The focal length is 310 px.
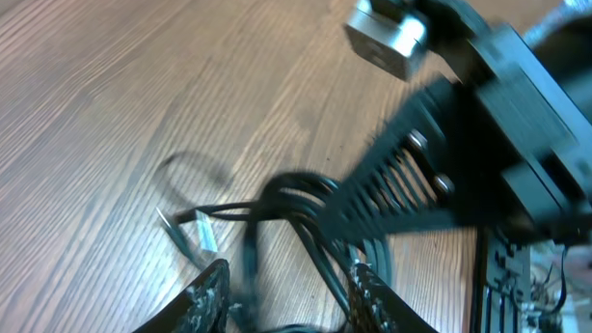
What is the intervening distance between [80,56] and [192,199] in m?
0.258

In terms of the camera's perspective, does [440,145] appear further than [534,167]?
Yes

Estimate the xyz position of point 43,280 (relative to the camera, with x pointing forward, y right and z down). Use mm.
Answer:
(308, -250, 113)

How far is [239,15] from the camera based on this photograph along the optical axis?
54.1cm

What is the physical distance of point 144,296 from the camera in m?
0.324

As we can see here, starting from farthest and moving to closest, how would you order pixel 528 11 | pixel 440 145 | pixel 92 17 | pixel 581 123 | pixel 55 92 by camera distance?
pixel 528 11 → pixel 92 17 → pixel 55 92 → pixel 440 145 → pixel 581 123

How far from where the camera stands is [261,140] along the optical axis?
444 millimetres

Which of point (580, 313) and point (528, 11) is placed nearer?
point (528, 11)

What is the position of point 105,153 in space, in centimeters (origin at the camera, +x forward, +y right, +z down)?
(37.7, -23.0, -1.5)

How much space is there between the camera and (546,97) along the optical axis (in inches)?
3.84

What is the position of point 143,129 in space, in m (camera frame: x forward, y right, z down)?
(0.404, -0.197, -0.047)

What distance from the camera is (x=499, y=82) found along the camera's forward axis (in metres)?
0.104

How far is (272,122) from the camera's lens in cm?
46.2

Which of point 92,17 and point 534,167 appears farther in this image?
point 92,17

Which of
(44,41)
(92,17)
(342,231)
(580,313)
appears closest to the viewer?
(342,231)

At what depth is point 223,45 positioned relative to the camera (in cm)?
50.1

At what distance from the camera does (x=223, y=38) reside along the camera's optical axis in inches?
20.01

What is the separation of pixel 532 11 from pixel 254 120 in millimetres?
717

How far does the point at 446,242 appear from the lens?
45.2 cm

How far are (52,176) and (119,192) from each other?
2.88 inches

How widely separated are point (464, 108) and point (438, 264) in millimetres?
369

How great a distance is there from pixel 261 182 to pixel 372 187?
0.280 meters

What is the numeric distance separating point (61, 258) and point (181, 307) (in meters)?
0.341
